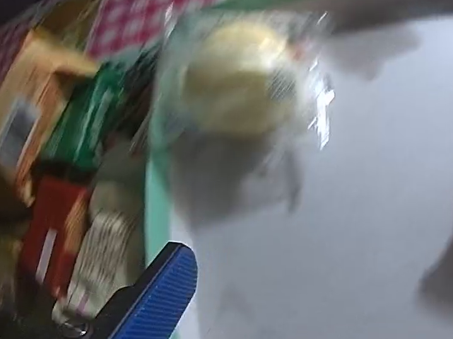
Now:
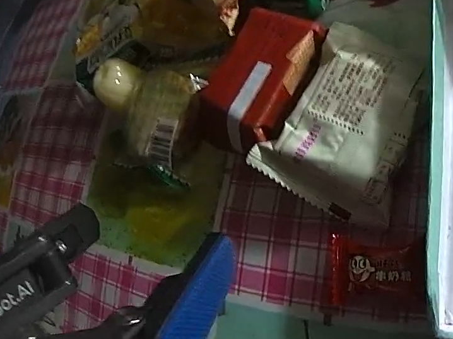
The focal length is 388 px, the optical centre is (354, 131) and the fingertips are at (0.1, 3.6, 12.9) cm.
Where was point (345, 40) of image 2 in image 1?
[104, 201]
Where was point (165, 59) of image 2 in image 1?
[3, 219]
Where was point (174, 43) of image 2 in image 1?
[4, 207]
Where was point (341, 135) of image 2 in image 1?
[104, 291]
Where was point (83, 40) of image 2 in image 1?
out of view
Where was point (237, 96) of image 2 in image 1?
[39, 260]
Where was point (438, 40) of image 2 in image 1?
[156, 200]
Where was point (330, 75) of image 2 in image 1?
[91, 239]
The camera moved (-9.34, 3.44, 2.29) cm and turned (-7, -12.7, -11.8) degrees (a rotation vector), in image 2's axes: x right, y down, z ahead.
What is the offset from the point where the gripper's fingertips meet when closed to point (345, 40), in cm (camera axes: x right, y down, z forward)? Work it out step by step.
In image 1: (104, 201)
Lens distortion: too large to triangulate
Estimated depth ≈ 18.4 cm
Right of the camera = (x − centre x) × depth ÷ focal length = (345 − 354) × 18.4 ÷ 388 = -0.4 cm
Down from the camera = (y − centre y) × depth ÷ focal length = (40 − 131) × 18.4 ÷ 388 = -4.3 cm
From the fingertips = (right, down, depth) − fingertips = (-0.4, -4.3, 18.4) − (0.1, 3.6, 12.9) = (-0.5, -7.9, 5.5) cm
Between the fingers? no
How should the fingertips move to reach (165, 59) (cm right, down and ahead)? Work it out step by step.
In image 1: (3, 219)
Lens distortion: too large to triangulate
Estimated depth ≈ 22.3 cm
Right of the camera ≈ -12.0 cm
Down from the camera ≈ -4.6 cm
From the fingertips = (right, down, depth) − fingertips = (-12.0, -4.6, 22.3) − (0.1, 3.6, 12.9) = (-12.1, -8.2, 9.4) cm
Between the fingers? no
